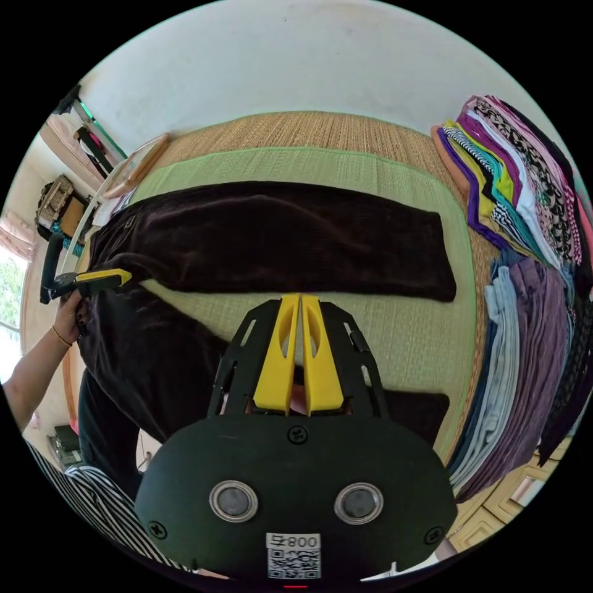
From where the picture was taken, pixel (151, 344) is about 0.267 m away.
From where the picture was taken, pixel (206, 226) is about 0.328 m away.
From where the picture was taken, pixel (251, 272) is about 0.287 m away.
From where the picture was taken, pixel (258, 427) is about 0.047 m away.
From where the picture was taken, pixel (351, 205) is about 0.288 m away.
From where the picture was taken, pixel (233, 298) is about 0.286 m away.
